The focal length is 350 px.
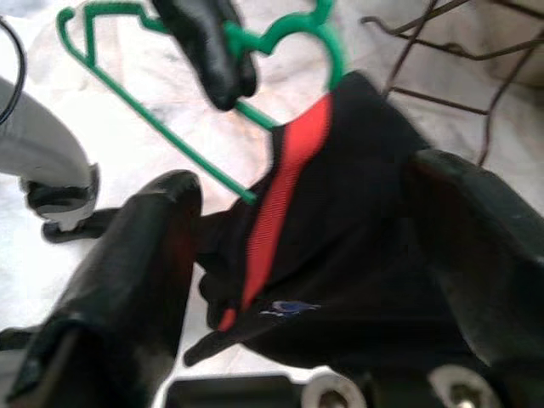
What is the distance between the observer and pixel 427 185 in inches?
3.36

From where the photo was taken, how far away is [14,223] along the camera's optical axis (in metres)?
0.77

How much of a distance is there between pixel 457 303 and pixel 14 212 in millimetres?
938

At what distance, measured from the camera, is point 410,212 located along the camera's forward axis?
0.10 m

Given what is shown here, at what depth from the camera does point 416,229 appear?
3.74 inches

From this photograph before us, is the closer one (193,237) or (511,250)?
(511,250)

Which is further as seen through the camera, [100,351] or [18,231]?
[18,231]

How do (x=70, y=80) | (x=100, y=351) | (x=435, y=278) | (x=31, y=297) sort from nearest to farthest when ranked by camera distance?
(x=100, y=351)
(x=435, y=278)
(x=31, y=297)
(x=70, y=80)

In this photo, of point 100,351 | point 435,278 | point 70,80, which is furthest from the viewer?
point 70,80

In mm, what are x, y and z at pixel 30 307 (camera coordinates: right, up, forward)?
(-516, -226, 720)

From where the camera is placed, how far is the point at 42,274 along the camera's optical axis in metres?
0.74

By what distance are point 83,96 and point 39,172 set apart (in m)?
0.60

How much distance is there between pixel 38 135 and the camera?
1.182 ft

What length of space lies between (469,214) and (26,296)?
0.89 metres

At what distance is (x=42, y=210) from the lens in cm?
49.1

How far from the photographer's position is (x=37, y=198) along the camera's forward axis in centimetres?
46.6

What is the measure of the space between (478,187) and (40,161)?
0.44 meters

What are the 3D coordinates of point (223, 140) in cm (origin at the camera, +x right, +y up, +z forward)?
(-14.2, 16.7, 95.8)

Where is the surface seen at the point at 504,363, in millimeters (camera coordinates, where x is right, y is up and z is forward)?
(44, -31, 66)

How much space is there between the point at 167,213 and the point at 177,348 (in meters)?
0.03

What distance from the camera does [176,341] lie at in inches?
2.96

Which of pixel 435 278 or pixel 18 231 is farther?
pixel 18 231
